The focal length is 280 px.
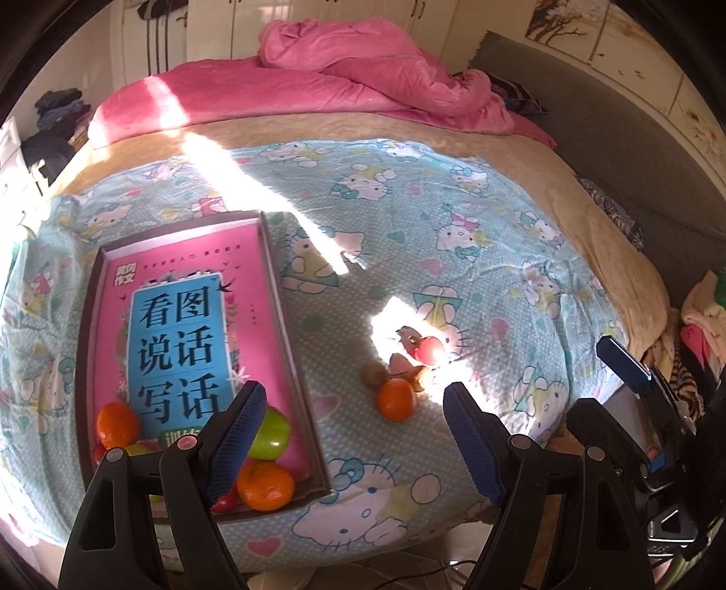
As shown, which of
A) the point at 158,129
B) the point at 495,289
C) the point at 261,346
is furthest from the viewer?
the point at 158,129

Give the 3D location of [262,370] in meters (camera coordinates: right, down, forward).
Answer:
(-0.085, 0.053, 0.238)

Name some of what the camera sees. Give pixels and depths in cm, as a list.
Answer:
- orange (396, 400): 23.0 cm
- sheet (454, 218): 42.0 cm
- tray (262, 326): 25.9 cm

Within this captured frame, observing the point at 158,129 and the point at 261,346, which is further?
the point at 158,129

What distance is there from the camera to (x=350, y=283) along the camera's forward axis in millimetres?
314

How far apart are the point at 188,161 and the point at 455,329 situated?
20.34 inches

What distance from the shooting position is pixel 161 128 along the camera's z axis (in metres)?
0.465

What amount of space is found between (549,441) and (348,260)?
336mm

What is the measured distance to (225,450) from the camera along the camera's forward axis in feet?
0.242

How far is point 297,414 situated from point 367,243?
0.230m

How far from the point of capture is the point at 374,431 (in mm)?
235

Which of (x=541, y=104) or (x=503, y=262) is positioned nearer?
(x=503, y=262)

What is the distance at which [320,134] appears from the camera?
0.505m

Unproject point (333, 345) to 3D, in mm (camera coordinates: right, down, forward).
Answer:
(-23, 33, 270)

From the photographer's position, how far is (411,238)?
0.376m

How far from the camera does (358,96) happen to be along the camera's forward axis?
60.0cm

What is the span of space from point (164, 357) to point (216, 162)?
1.185ft

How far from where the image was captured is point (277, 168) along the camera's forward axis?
41.7 cm
